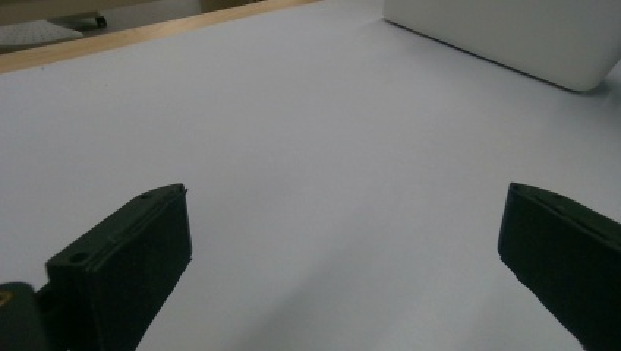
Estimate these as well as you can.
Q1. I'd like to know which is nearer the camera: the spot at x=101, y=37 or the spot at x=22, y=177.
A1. the spot at x=22, y=177

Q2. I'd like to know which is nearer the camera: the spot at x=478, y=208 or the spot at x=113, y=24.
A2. the spot at x=478, y=208

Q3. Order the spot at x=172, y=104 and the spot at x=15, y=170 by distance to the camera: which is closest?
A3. the spot at x=15, y=170

